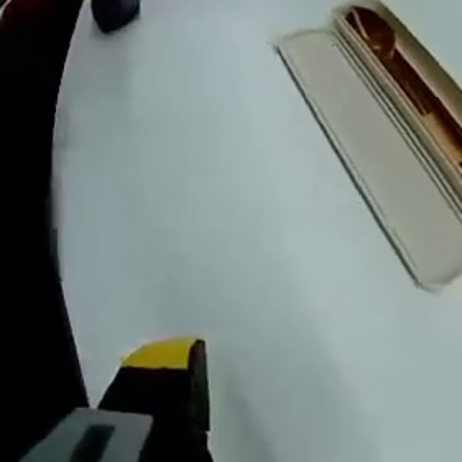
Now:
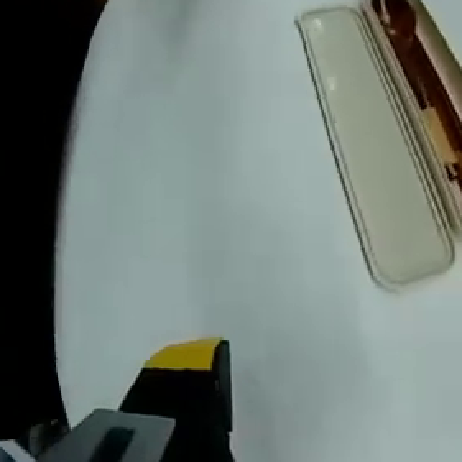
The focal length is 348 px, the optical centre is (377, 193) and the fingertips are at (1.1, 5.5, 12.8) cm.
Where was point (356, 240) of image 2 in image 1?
[389, 246]
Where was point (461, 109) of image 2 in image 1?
[455, 111]
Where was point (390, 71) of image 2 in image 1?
[381, 84]
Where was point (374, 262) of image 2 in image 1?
[413, 265]
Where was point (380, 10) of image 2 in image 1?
[357, 27]
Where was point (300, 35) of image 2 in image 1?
[281, 59]
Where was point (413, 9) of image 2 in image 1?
[388, 23]
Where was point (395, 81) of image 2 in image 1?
[388, 93]
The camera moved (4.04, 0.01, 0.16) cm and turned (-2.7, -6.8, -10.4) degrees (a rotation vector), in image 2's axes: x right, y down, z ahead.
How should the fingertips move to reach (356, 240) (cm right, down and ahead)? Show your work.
In image 1: (389, 246)
Lens distortion: small
With the camera's turn undone = (389, 246) rotated by (2.7, 6.8, 10.4) degrees = (422, 235)
Parallax in x = 422 - 356 = 66 px
Pixels from centre = 422 - 377 = 45 px
Depth = (focal length * move right - pixels from centre * move ahead) / parallax = (348 * 4.04 - 45 * 0.16) / 66 = (1405.92 - 7.2) / 66 = 1398.72 / 66 = 21.2 cm
Right of the camera = (x - centre x) * depth / focal length = (356 - 377) * 21.2 / 348 = -1.3 cm
Down from the camera = (y - centre y) * depth / focal length = (240 - 193) * 21.2 / 348 = 2.9 cm
From the fingertips = (right, down, depth) - fingertips = (-1.3, 2.9, 21.2) - (1.1, 5.5, 12.8) = (-2.4, -2.6, 8.4) cm
Is that point where the fingertips would close? no
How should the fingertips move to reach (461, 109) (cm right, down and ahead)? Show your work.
In image 1: (455, 111)
Lens distortion: small
With the camera's turn undone = (455, 111) rotated by (2.7, 6.8, 10.4) degrees = (517, 110)
Parallax in x = 517 - 461 = 56 px
Pixels from centre = 517 - 377 = 140 px
Depth = (focal length * move right - pixels from centre * move ahead) / parallax = (348 * 4.04 - 140 * 0.16) / 56 = (1405.92 - 22.4) / 56 = 1383.52 / 56 = 24.7 cm
Right of the camera ~ 6.2 cm
Down from the camera ~ -6.3 cm
From the fingertips = (right, down, depth) - fingertips = (6.2, -6.3, 24.7) - (1.1, 5.5, 12.8) = (5.1, -11.8, 11.9) cm
Is that point where the fingertips would close? no
